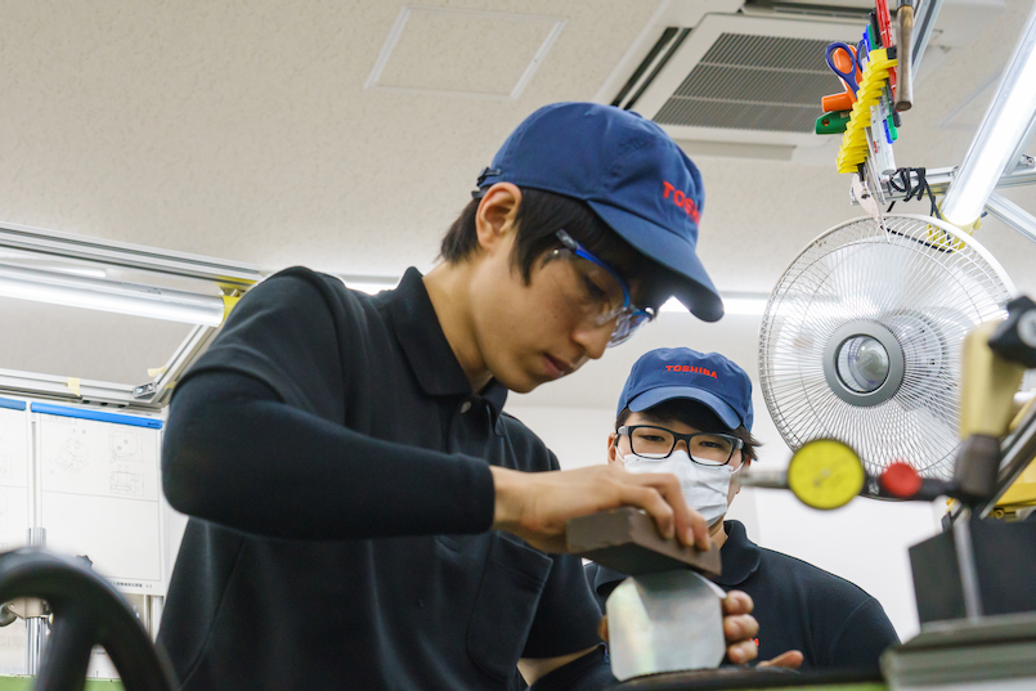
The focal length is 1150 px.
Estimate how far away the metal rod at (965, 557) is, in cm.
85.0
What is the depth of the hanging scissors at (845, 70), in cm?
228.5
